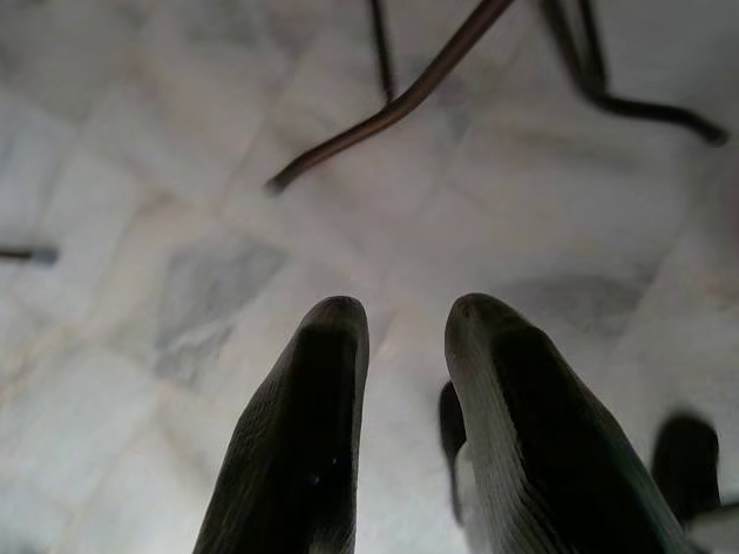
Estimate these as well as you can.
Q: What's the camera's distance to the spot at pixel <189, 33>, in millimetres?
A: about 819 millimetres
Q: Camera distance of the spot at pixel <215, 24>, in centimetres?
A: about 81.9 centimetres
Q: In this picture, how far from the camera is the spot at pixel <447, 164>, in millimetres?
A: about 680 millimetres
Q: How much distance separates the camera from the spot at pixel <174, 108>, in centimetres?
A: about 80.4 centimetres
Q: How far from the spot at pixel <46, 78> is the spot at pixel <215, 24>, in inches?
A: about 12.1 inches
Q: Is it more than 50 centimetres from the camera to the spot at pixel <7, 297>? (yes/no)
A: yes
